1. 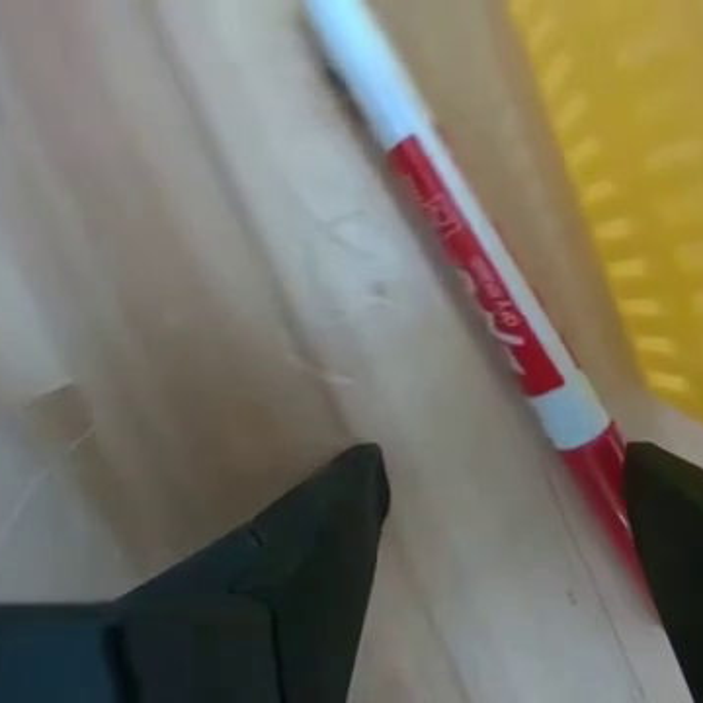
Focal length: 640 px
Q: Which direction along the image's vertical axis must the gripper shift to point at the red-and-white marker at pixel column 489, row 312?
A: Up
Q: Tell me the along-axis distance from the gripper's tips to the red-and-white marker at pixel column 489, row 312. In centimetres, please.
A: 0.7cm
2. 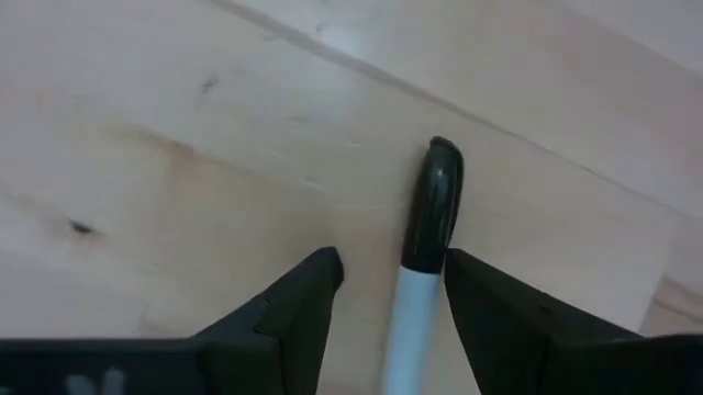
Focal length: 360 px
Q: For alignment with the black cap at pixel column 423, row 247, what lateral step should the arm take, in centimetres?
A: 0.8cm right
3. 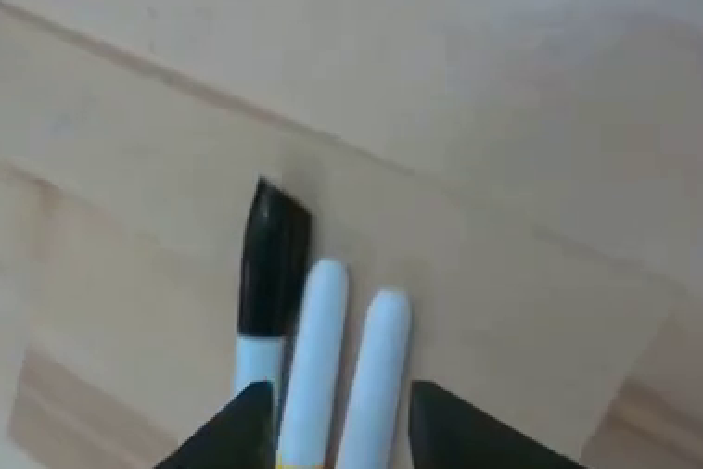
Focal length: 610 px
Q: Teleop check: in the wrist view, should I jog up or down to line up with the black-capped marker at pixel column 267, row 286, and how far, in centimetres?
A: 0.7cm up
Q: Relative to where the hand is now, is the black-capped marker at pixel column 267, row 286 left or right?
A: Left
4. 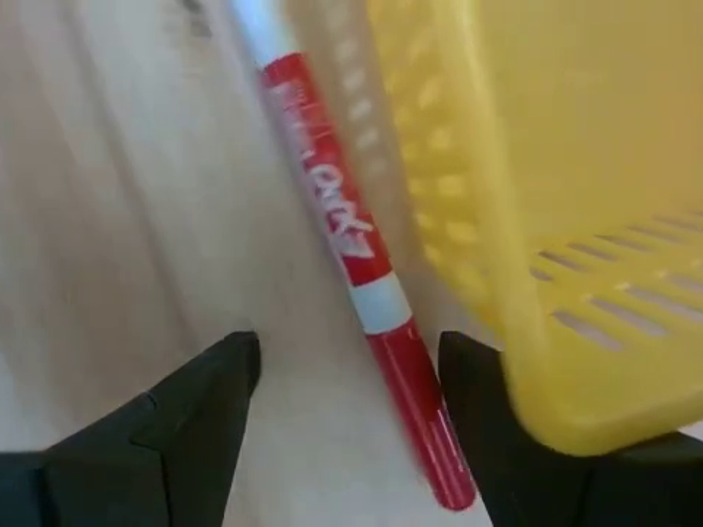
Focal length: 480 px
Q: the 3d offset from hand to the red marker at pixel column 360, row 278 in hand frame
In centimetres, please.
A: 0.2cm right / 2.1cm up / 1.1cm back
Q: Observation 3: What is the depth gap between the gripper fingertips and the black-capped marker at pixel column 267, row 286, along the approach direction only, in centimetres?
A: 4.2cm
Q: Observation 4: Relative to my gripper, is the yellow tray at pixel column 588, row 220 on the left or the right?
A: Right
